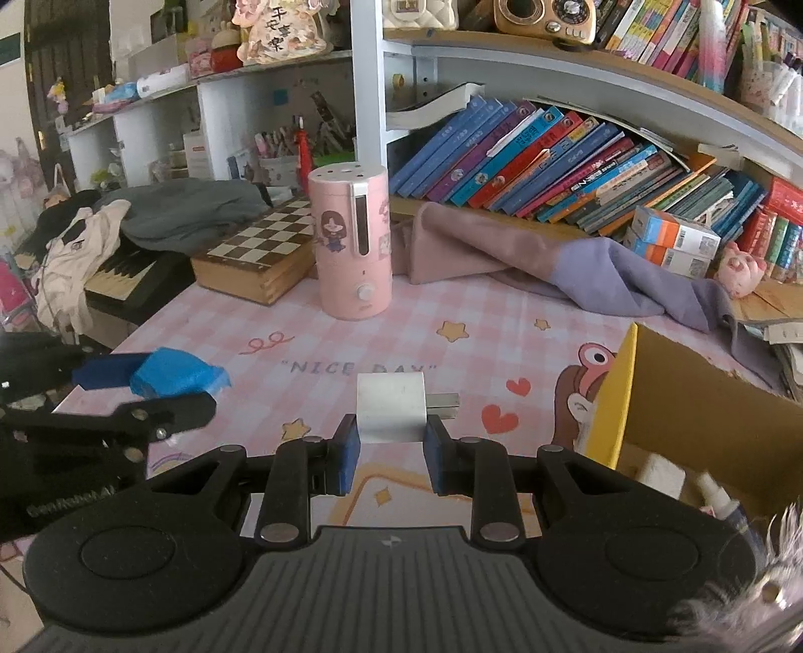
**Question:** Moving the white plug charger and the pink cylindrical humidifier only sideways so that one eclipses the other as seen from the camera, which does the eclipsing, the white plug charger or the pink cylindrical humidifier?
**Answer:** The white plug charger.

**Question:** Swinging the camera right or left would put the keyboard at (130, 278) farther from the centre of view. Which is it?
**Answer:** Right.

**Question:** If a printer prints this photo starting from its bottom edge, which of the pink cylindrical humidifier or the white plug charger gets printed first?
**Answer:** The white plug charger.

